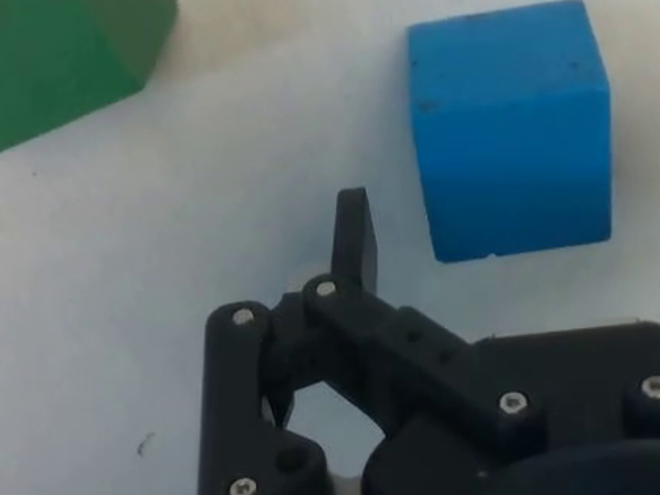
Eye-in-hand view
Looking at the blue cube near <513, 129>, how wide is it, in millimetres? 49 mm.
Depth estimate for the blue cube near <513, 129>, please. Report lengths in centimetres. 23.8 cm.
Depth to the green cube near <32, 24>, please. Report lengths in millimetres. 217 mm.
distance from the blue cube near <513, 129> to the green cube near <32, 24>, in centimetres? 11.4 cm.
